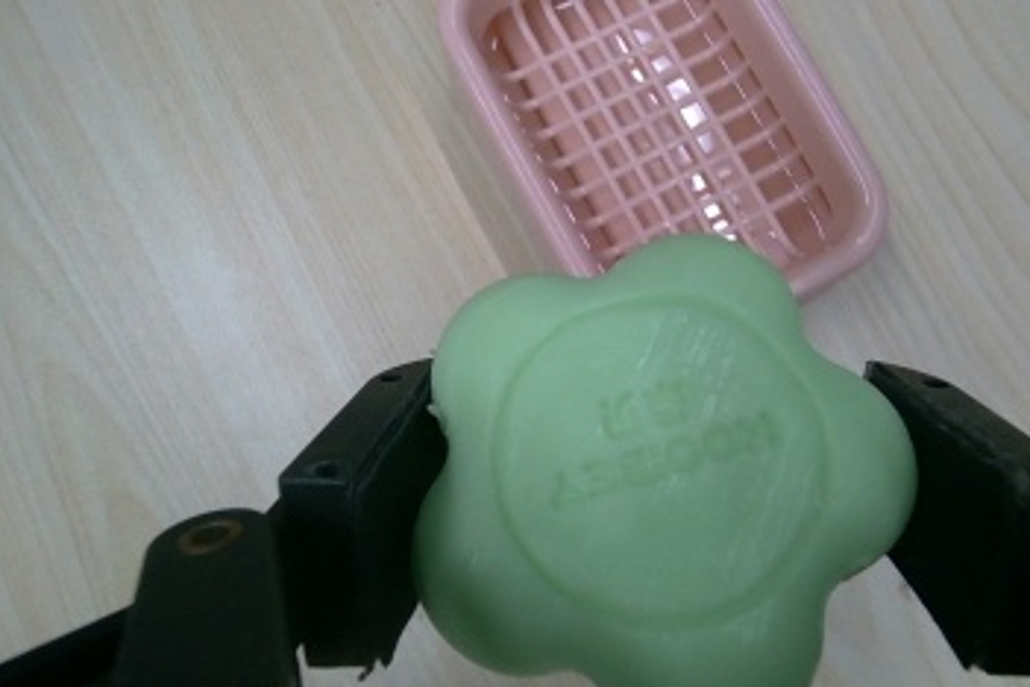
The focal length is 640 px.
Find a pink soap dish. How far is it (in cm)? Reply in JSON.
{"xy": [658, 124], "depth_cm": 17.7}
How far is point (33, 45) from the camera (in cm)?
19.4
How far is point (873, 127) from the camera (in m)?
0.198
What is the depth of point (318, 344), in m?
0.187
